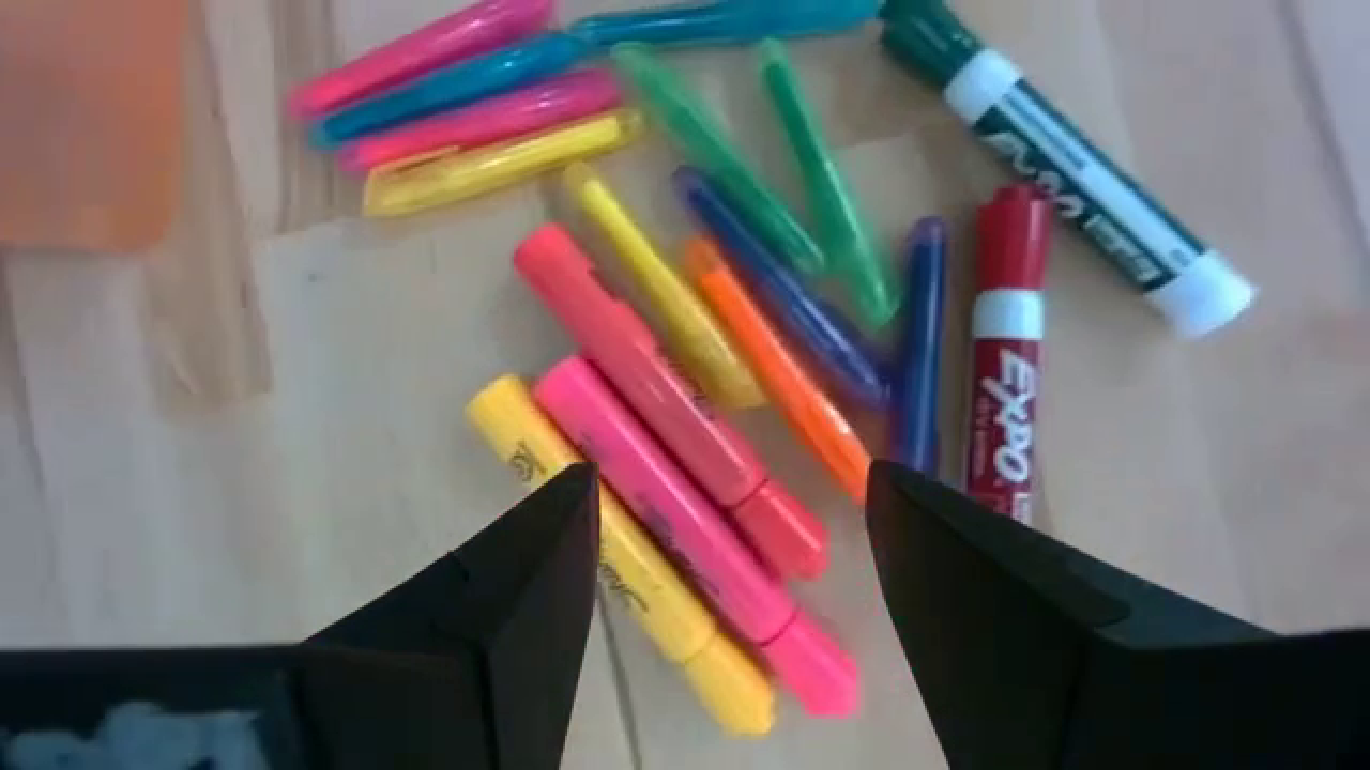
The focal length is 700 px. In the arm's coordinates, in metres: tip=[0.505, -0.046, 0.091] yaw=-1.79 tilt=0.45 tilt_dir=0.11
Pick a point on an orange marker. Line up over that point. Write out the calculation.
Orange marker: at (810, 413)
Going straight down, the gripper lands at: (765, 467)
Gap right in the picture ~ 0.012 m
Gap up in the picture ~ 0.015 m
Picture right, in the arm's axes = (cos(yaw), sin(yaw)) = (cos(-1.79), sin(-1.79)) = (-0.217, -0.976)
Picture up, in the arm's axes = (-sin(yaw), cos(yaw)) = (0.976, -0.217)
Move = gap right * picture right + gap up * picture up = 0.012 * (-0.217, -0.976) + 0.015 * (0.976, -0.217) = (0.012, -0.015) m
New position = tip + move = (0.505, -0.046) + (0.012, -0.015) = (0.517, -0.061) m
Length of the move = sqrt(0.012**2 + (-0.015)**2) = 0.019 m
Lined up before the move (within 0.02 m)? 0.019 < 0.02, so yes
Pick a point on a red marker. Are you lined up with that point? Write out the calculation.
Red marker: at (1015, 217)
Going straight down, the gripper lands at: (765, 467)
Gap right in the picture ~ 0.066 m
Gap up in the picture ~ 0.066 m
Picture right, in the arm's axes = (cos(yaw), sin(yaw)) = (cos(-1.79), sin(-1.79)) = (-0.217, -0.976)
Picture up, in the arm's axes = (-sin(yaw), cos(yaw)) = (0.976, -0.217)
Move = gap right * picture right + gap up * picture up = 0.066 * (-0.217, -0.976) + 0.066 * (0.976, -0.217) = (0.050, -0.079) m
New position = tip + move = (0.505, -0.046) + (0.050, -0.079) = (0.555, -0.125) m
Length of the move = sqrt(0.050**2 + (-0.079)**2) = 0.093 m
Lined up (within 0.02 m)? 0.093 >= 0.02, so no
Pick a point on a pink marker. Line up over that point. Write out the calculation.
Pink marker: at (810, 664)
Going straight down, the gripper lands at: (765, 467)
Gap right in the picture ~ 0.012 m
Gap up in the picture ~ -0.053 m
Picture right, in the arm's axes = (cos(yaw), sin(yaw)) = (cos(-1.79), sin(-1.79)) = (-0.217, -0.976)
Picture up, in the arm's axes = (-sin(yaw), cos(yaw)) = (0.976, -0.217)
Move = gap right * picture right + gap up * picture up = 0.012 * (-0.217, -0.976) + (-0.053) * (0.976, -0.217) = (-0.054, 0.000) m
New position = tip + move = (0.505, -0.046) + (-0.054, 0.000) = (0.451, -0.046) m
Length of the move = sqrt((-0.054)**2 + 0.000**2) = 0.054 m
Lined up before the move (within 0.02 m)? 0.054 >= 0.02, so no
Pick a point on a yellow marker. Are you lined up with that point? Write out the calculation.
Yellow marker: at (701, 345)
Going straight down, the gripper lands at: (765, 467)
Gap right in the picture ~ -0.017 m
Gap up in the picture ~ 0.033 m
Picture right, in the arm's axes = (cos(yaw), sin(yaw)) = (cos(-1.79), sin(-1.79)) = (-0.217, -0.976)
Picture up, in the arm's axes = (-sin(yaw), cos(yaw)) = (0.976, -0.217)
Move = gap right * picture right + gap up * picture up = -0.017 * (-0.217, -0.976) + 0.033 * (0.976, -0.217) = (0.036, 0.009) m
New position = tip + move = (0.505, -0.046) + (0.036, 0.009) = (0.541, -0.037) m
Length of the move = sqrt(0.036**2 + 0.009**2) = 0.037 m
Lined up (within 0.02 m)? 0.037 >= 0.02, so no
